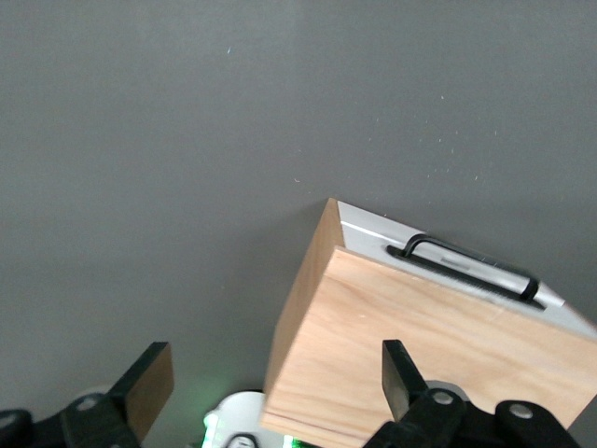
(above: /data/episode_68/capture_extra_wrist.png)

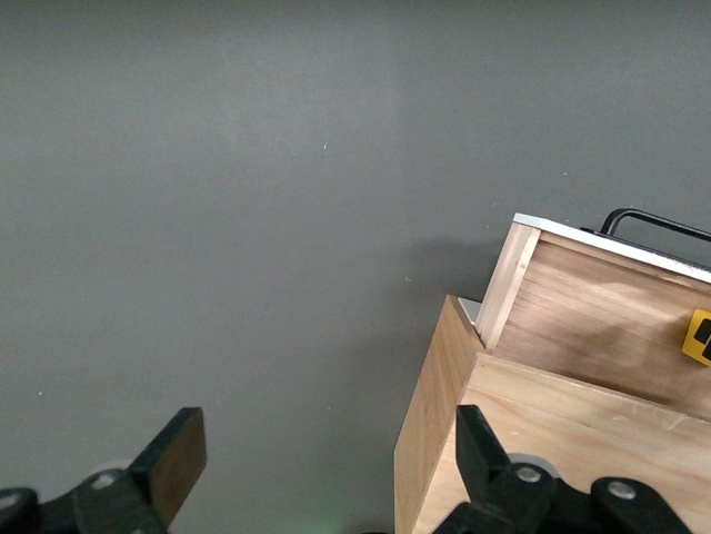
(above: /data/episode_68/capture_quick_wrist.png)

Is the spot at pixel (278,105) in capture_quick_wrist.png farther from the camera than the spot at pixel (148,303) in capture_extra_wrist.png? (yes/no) No
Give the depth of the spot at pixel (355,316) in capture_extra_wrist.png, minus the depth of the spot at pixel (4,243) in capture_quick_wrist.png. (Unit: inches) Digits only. -9.1
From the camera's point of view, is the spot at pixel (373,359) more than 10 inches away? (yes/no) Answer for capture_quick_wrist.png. Yes
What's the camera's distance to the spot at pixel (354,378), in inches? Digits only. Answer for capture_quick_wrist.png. 24.5
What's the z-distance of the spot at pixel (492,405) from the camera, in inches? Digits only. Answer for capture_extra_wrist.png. 16.4
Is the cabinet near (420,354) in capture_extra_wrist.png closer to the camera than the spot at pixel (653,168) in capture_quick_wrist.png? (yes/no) Yes
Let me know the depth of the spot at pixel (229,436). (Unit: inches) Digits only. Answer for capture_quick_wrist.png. 25.9
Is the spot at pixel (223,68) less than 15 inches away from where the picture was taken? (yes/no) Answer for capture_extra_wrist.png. No
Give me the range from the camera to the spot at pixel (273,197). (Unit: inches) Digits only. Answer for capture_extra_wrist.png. 22.3
